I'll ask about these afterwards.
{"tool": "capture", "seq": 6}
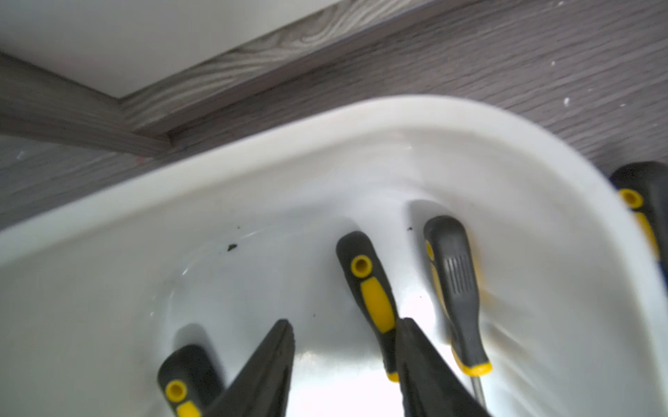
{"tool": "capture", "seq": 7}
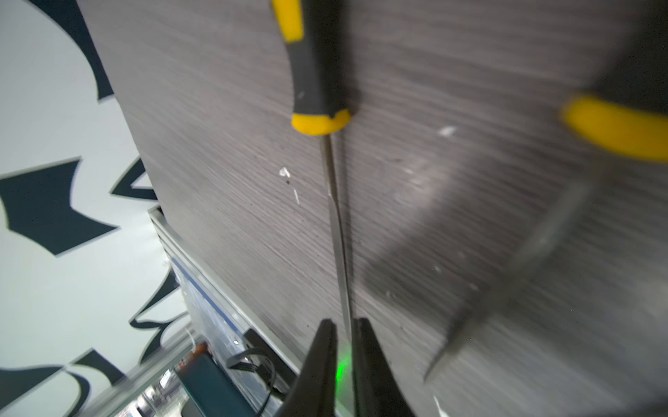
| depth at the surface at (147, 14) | 117 mm |
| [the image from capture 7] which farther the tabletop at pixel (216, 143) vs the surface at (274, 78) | the tabletop at pixel (216, 143) |
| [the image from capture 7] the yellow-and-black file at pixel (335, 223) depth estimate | 89 mm |
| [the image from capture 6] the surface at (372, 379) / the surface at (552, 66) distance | 144 mm |
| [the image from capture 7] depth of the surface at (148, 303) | 404 mm |
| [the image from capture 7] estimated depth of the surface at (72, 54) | 220 mm |
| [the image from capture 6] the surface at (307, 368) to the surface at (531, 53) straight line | 155 mm |
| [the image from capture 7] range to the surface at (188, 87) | 121 mm |
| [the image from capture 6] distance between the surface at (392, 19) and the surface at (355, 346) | 118 mm |
